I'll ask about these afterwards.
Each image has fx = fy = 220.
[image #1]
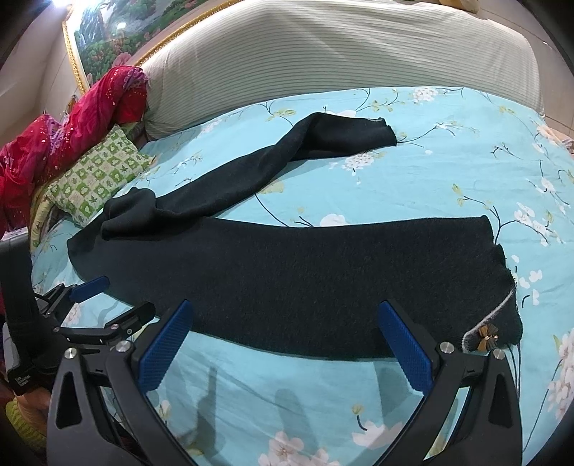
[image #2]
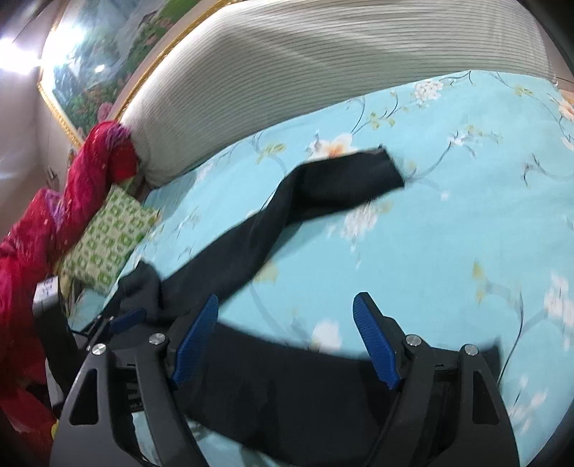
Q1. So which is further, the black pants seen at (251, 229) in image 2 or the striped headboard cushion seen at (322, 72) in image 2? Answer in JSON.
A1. {"answer": "striped headboard cushion"}

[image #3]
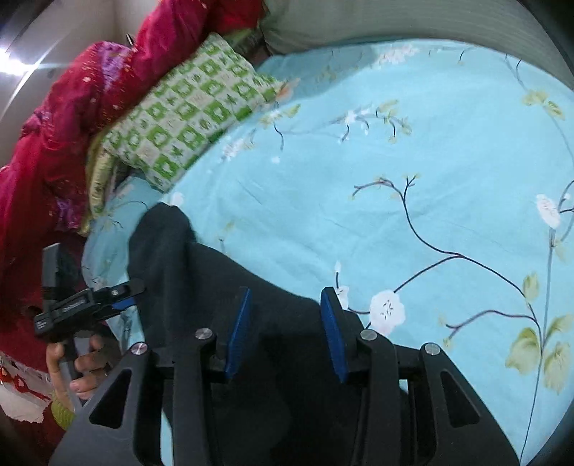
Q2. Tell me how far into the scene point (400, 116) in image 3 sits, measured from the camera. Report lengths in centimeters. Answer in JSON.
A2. {"answer_cm": 19.1}

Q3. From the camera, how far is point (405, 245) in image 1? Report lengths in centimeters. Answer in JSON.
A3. {"answer_cm": 14.5}

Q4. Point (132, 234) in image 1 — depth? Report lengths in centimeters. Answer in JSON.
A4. {"answer_cm": 27.6}

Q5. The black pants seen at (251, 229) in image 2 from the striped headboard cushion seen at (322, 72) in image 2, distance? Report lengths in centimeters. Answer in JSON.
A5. {"answer_cm": 36.5}

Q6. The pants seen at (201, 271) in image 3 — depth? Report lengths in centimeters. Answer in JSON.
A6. {"answer_cm": 18.7}

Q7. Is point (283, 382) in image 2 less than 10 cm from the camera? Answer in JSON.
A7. {"answer": false}

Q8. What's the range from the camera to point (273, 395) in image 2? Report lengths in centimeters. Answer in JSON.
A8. {"answer_cm": 14.8}

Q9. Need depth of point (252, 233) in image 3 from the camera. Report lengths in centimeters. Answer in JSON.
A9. {"answer_cm": 22.1}

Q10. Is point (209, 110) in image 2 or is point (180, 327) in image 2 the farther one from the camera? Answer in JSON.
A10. {"answer": "point (209, 110) in image 2"}

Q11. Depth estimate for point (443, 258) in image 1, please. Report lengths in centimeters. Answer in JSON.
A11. {"answer_cm": 12.7}

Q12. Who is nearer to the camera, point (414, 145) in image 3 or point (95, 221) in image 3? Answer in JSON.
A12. {"answer": "point (414, 145) in image 3"}

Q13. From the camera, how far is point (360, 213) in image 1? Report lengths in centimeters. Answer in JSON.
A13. {"answer_cm": 21.0}

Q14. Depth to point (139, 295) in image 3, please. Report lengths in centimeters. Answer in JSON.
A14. {"answer_cm": 20.3}

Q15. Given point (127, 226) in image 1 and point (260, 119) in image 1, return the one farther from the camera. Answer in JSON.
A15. {"answer": "point (260, 119) in image 1"}

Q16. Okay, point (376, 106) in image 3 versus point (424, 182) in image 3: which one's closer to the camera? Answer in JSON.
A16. {"answer": "point (424, 182) in image 3"}

